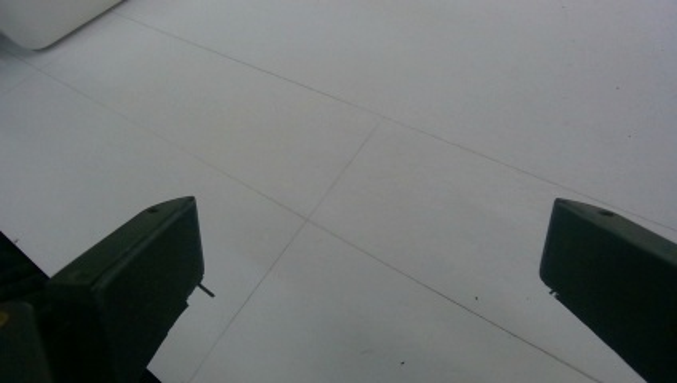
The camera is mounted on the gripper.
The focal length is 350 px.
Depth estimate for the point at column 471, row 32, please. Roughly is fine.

about 0.28 m

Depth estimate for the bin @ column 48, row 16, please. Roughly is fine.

about 0.31 m

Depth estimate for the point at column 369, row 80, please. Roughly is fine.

about 0.26 m

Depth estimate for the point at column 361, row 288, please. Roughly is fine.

about 0.18 m

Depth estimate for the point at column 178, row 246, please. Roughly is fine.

about 0.08 m

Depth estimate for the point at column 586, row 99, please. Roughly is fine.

about 0.23 m

